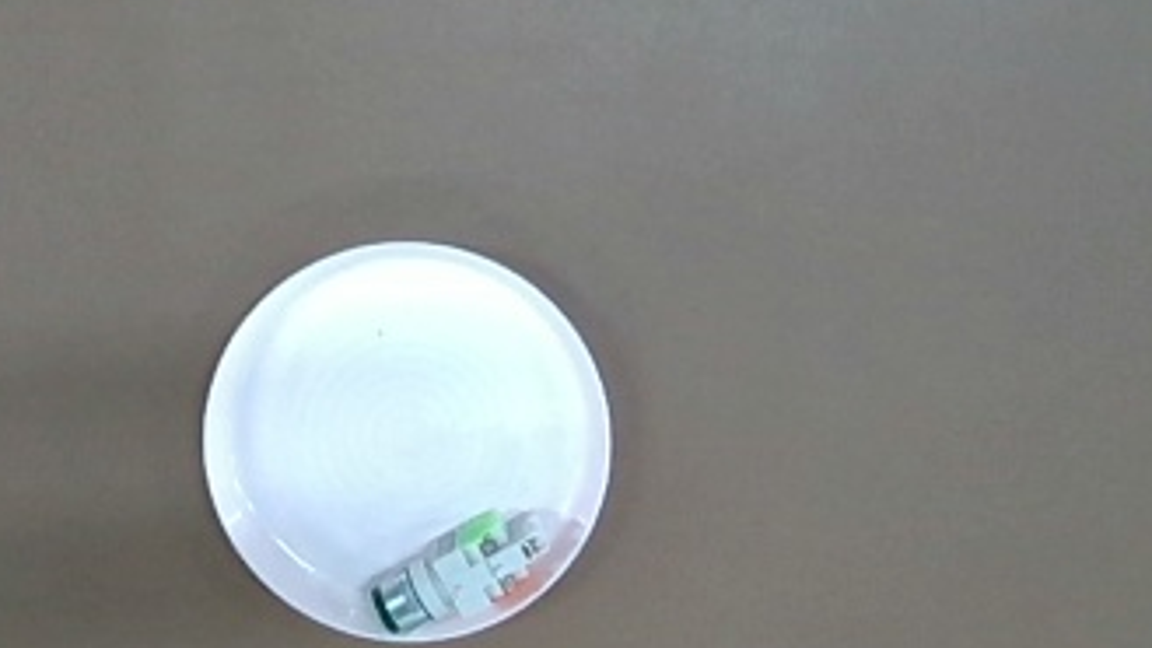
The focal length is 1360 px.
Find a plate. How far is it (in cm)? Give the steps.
Pixel: (404, 408)
Edge pixels: (226, 351), (586, 531)
Apparent span = √((586 − 226)² + (531 − 351)²) = 402 px
Actual span ≈ 18.4 cm
Distance = focal length × actual span ÷ apparent span = 1360 × 18.4 ÷ 402 = 62.2 cm
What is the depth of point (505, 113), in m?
0.61
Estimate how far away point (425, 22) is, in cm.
61.1
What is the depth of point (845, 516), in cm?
63.3
